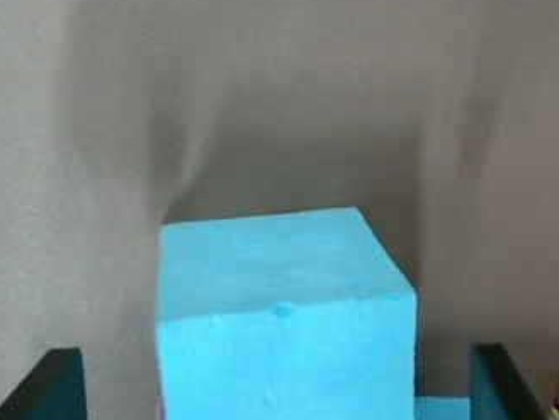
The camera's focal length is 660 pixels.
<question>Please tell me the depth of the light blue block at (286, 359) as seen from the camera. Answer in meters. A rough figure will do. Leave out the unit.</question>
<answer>0.15</answer>
